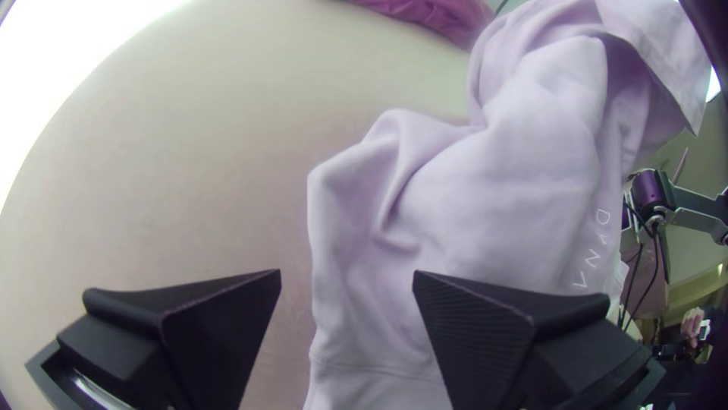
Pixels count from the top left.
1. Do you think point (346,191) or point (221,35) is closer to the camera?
point (346,191)
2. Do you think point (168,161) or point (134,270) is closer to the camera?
point (134,270)
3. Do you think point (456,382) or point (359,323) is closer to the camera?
point (456,382)
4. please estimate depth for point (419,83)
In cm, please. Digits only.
21.7
